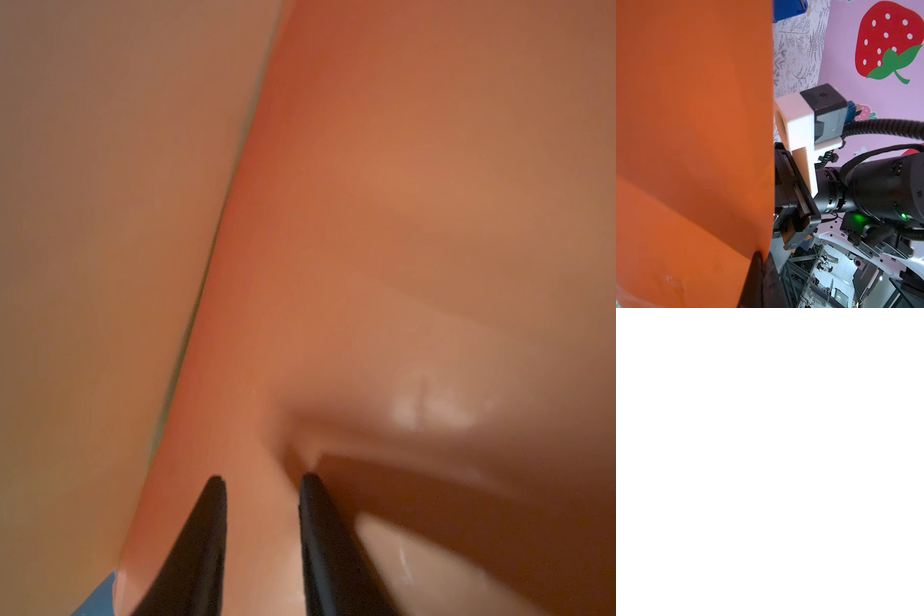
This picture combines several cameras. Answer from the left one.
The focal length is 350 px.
How far must I translate sideways so my jaws align with the glossy paper located at (470, 213)?
=> 41 mm to the right
Forward distance along the gripper's pointing direction, fingertips to the glossy paper located at (470, 213)?
=> 7 mm
How far vertically does the glossy paper located at (470, 213) sit from the gripper's forward line, in the gripper's own frame?
=> 72 mm up
